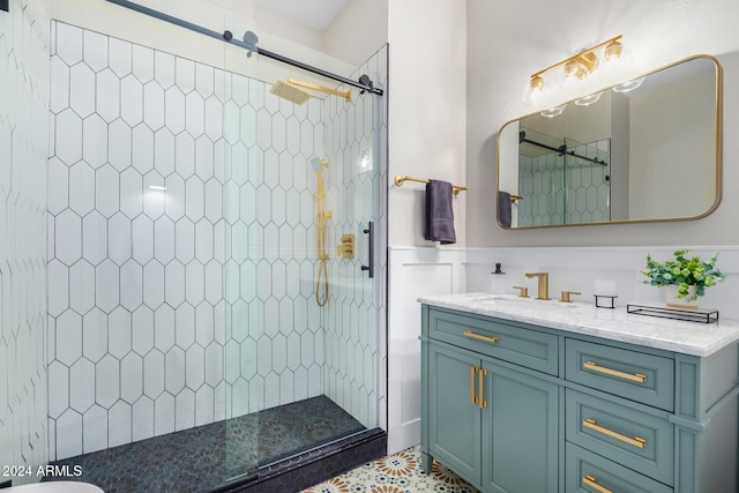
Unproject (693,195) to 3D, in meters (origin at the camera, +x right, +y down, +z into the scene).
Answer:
(1.28, -0.20, 1.38)

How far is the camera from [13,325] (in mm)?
1343

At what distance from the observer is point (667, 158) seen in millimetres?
1448

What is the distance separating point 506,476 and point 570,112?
1.70 metres

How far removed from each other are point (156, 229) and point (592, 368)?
224cm

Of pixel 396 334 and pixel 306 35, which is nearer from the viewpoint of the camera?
pixel 396 334

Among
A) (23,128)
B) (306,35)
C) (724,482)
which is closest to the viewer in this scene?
(724,482)

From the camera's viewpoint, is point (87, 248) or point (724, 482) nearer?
point (724, 482)

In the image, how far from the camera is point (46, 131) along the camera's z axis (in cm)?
177

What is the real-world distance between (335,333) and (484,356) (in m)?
1.13

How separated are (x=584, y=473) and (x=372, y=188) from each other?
1591 millimetres

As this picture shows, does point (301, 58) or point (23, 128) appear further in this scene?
point (301, 58)

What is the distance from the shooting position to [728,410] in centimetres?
113

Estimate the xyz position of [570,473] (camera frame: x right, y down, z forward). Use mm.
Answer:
(681, 768, 1184)

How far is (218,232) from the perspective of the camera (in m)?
2.24

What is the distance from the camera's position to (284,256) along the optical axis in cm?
231

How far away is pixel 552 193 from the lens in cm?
185

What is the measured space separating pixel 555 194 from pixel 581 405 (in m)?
1.08

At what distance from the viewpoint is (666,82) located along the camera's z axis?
1449 millimetres

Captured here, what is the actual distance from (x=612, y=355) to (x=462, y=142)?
1.61 meters

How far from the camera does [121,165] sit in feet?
6.47

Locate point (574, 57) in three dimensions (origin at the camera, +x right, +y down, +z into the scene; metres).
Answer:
(1.00, -0.93, 1.72)

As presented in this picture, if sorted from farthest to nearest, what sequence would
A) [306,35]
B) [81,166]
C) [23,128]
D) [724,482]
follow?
1. [306,35]
2. [81,166]
3. [23,128]
4. [724,482]
